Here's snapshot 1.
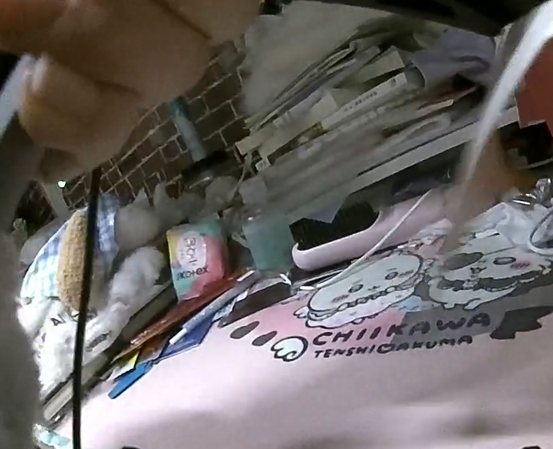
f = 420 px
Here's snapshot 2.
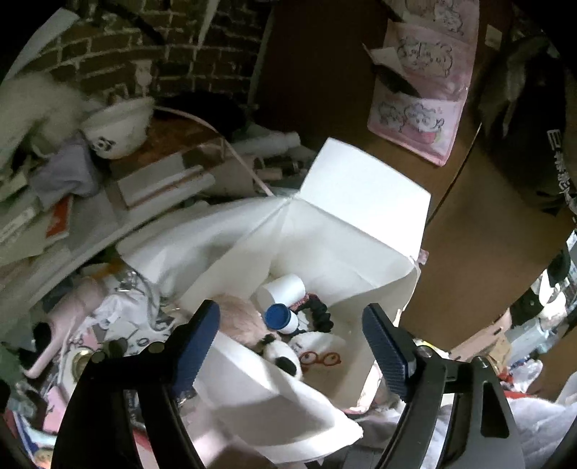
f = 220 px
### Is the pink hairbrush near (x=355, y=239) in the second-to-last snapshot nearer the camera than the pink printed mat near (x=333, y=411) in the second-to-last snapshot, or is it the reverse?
That's the pink printed mat.

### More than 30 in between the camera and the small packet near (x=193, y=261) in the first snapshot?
No

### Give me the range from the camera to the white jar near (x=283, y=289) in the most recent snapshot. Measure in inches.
The camera is 10.6 in from the white jar near (x=283, y=289) in the most recent snapshot.

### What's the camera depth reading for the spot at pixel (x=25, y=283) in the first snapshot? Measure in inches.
The camera is 17.5 in from the spot at pixel (x=25, y=283) in the first snapshot.

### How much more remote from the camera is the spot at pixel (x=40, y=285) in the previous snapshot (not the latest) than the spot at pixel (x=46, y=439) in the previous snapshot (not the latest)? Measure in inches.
The spot at pixel (x=40, y=285) in the previous snapshot (not the latest) is 3.0 in farther back.

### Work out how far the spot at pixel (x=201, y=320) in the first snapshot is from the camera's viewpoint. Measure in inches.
Close to 16.9 in.

